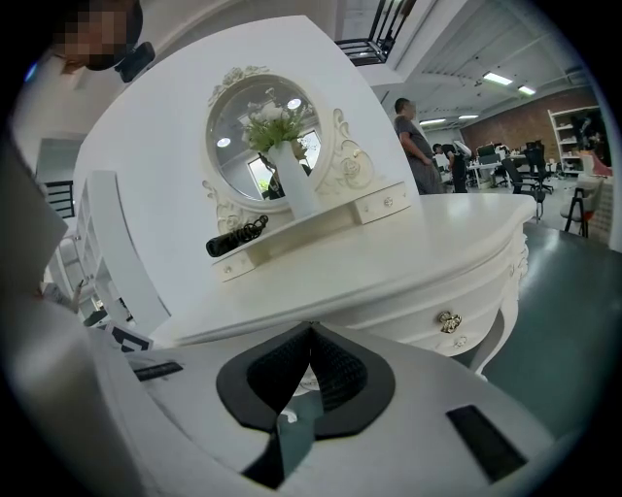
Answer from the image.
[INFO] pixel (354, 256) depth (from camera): 24.7cm
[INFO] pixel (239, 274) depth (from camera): 47.8cm
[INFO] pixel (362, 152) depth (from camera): 44.6cm
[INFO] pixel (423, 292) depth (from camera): 14.5cm
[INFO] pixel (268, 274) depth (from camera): 36.5cm
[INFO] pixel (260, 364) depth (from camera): 6.0cm
